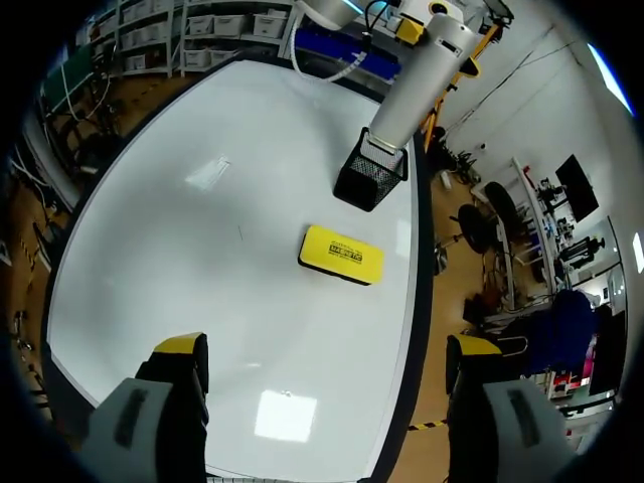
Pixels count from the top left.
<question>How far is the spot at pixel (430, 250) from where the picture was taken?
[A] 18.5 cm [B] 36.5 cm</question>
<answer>[B] 36.5 cm</answer>
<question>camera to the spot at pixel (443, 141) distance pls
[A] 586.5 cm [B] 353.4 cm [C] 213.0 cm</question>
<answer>[C] 213.0 cm</answer>
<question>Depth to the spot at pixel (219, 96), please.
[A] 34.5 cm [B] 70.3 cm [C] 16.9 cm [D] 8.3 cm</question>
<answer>[A] 34.5 cm</answer>
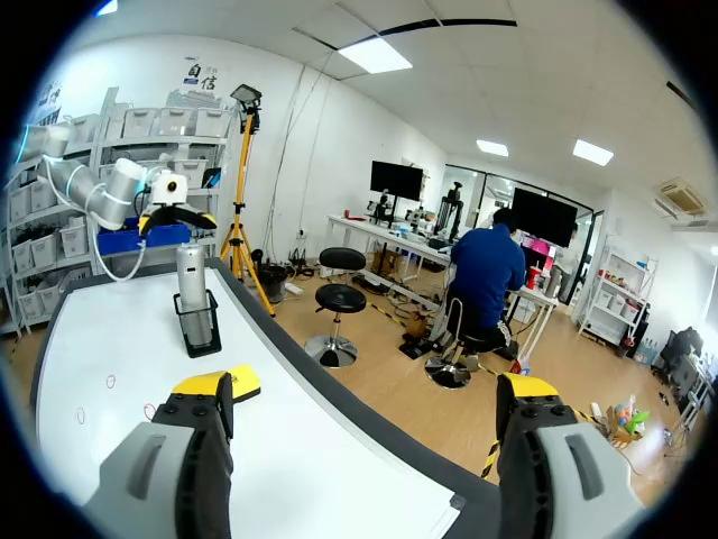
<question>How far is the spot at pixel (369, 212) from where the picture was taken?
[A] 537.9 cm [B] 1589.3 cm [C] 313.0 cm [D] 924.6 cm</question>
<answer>[C] 313.0 cm</answer>
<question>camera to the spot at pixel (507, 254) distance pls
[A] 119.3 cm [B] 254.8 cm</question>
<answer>[A] 119.3 cm</answer>
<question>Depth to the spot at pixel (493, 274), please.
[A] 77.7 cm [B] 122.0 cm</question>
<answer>[B] 122.0 cm</answer>
